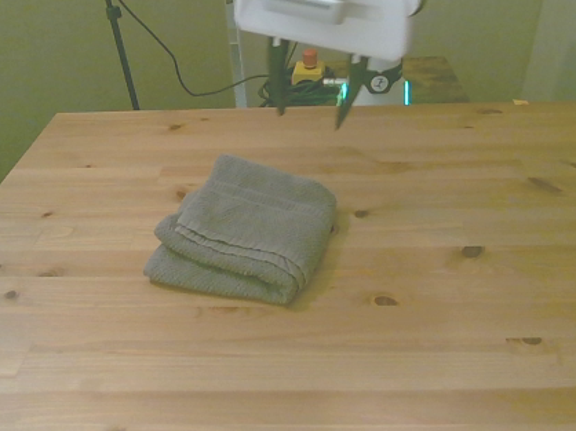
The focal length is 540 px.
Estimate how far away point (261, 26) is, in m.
0.614
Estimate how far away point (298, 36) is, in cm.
60.1
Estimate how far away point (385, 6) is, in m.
0.552
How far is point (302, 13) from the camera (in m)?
0.589
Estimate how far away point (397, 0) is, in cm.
54.7
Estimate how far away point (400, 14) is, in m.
0.552
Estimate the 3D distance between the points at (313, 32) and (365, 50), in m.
0.061
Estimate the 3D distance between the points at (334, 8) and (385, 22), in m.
0.057
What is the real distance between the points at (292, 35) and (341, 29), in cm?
5.7
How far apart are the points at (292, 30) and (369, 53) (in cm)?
9.0
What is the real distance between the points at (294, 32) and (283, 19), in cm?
1.8
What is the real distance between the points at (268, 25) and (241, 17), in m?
0.033
